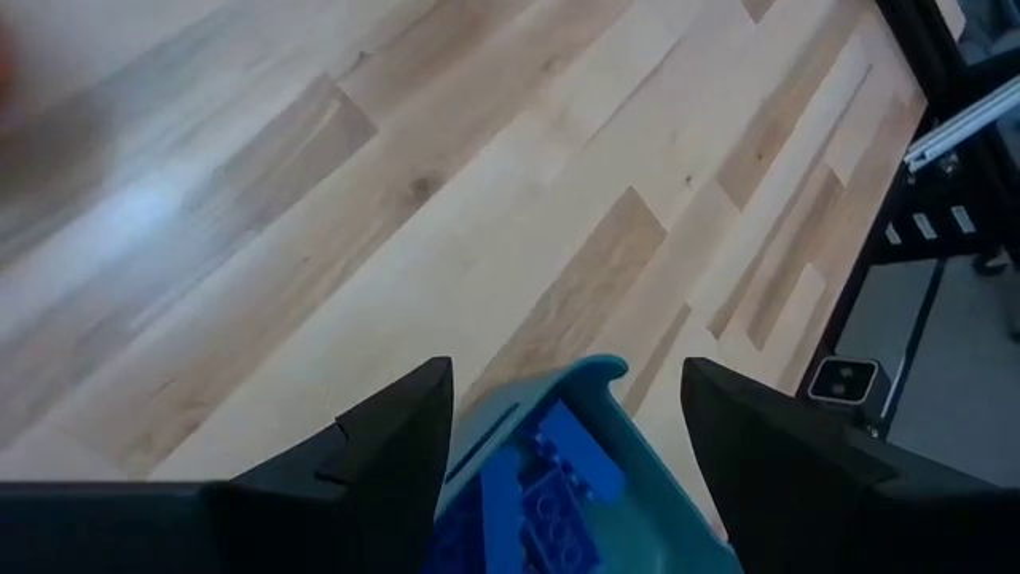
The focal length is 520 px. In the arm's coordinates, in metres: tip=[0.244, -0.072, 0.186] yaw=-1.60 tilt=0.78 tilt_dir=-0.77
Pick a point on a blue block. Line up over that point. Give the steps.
Blue block: at (568, 445)
Spot straight below the gripper: (340, 390)
Gap right in the image ≈ 0.108 m
Gap up in the image ≈ -0.029 m
Image right, in the arm's axes = (cos(yaw), sin(yaw)) = (cos(-1.60), sin(-1.60)) = (-0.029, -1.000)
Image up, in the arm's axes = (-sin(yaw), cos(yaw)) = (1.000, -0.029)
Move = gap right × image right + gap up × image up = 0.108 × (-0.029, -1.000) + (-0.029) × (1.000, -0.029) = (-0.032, -0.107) m
Target = tip + move = (0.244, -0.072) + (-0.032, -0.107) = (0.212, -0.179) m
Distance to move = √((-0.032)² + (-0.107)²) = 0.112 m
Lined up before the move (within 0.02 m)? 0.112 ≥ 0.02, so no
